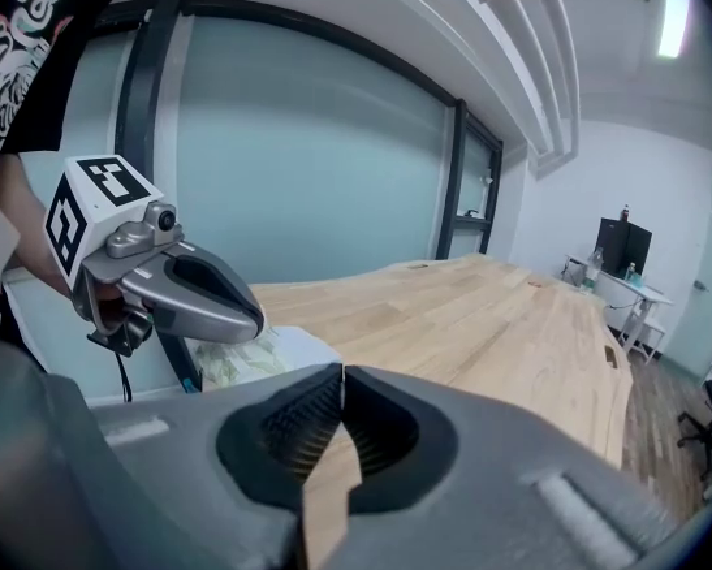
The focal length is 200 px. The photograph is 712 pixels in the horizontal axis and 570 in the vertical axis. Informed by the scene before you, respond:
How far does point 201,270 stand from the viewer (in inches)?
5.71

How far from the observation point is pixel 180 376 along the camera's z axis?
65.1 cm

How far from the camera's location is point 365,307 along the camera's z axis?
0.443m

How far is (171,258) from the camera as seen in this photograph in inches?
4.81

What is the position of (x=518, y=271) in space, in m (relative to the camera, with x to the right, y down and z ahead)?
(0.844, -0.057, 0.874)

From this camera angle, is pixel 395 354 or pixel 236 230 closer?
pixel 395 354

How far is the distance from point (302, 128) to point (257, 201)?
367 millimetres

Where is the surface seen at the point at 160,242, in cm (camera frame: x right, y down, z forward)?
(-16.0, -3.2, 11.6)

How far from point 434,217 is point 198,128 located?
4.808 ft

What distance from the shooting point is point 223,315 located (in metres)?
0.121

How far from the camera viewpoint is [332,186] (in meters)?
0.848

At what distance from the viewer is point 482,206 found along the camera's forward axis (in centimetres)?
179.1

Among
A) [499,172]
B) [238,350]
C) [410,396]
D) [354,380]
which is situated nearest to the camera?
[410,396]

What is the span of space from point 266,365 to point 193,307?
0.098m

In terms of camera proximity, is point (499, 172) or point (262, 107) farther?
point (499, 172)

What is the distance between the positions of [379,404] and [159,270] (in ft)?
0.553

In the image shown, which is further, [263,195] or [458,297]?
[263,195]

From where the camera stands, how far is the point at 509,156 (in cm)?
149.7

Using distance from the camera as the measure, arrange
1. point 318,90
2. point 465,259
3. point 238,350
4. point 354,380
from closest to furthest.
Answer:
point 354,380 < point 238,350 < point 318,90 < point 465,259

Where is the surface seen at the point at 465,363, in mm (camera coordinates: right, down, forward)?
(181, 131, 299)

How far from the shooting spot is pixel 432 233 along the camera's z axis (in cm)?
142.0

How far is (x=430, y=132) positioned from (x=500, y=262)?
926mm

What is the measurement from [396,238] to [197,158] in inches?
43.71
